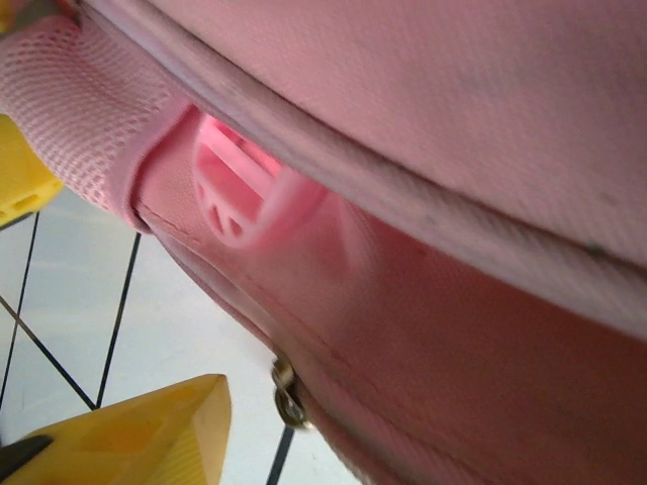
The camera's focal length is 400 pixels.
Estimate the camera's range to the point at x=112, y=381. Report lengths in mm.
~177 millimeters
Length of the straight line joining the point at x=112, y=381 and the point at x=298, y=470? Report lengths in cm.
~10.4 centimeters
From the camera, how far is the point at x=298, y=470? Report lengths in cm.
~11.9 centimeters
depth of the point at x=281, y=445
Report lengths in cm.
~12.3 centimeters
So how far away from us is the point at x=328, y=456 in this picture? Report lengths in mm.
~114 millimeters
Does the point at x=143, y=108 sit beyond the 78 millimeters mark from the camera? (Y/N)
Y
